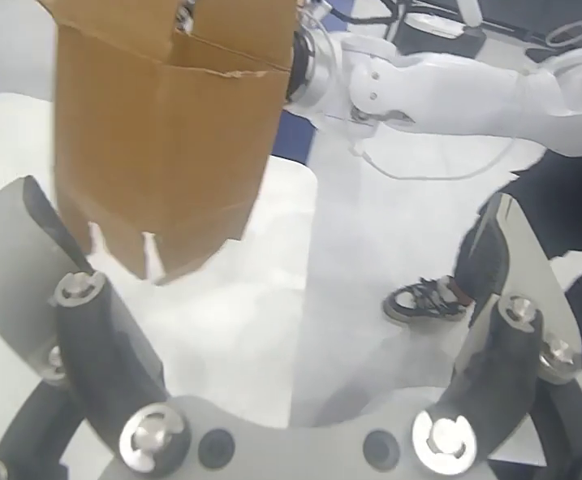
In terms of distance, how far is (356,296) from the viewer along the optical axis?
139.2 centimetres

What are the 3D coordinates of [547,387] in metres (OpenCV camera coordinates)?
(0.055, 0.032, 0.084)

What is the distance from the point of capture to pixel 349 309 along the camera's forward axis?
1.355 metres

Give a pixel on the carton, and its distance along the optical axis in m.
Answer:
[164, 126], 0.161 m

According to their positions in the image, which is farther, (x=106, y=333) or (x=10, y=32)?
(x=10, y=32)

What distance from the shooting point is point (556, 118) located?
0.375m

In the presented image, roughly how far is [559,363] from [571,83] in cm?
41.1

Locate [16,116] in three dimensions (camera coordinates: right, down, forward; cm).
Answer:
(-45.5, -20.1, 61.6)

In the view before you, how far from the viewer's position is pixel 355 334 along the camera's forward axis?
1299mm

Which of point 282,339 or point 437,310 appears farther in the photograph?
point 437,310

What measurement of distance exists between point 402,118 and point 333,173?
4.827 feet

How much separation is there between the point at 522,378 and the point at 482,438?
0.62 inches

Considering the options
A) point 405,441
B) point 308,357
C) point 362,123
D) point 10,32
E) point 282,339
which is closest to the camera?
point 405,441

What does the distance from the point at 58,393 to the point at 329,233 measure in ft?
4.912

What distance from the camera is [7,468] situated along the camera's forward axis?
0.071 metres

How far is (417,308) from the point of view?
1306 mm

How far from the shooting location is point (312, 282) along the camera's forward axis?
1.405 metres

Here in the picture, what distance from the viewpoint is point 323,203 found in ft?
5.495
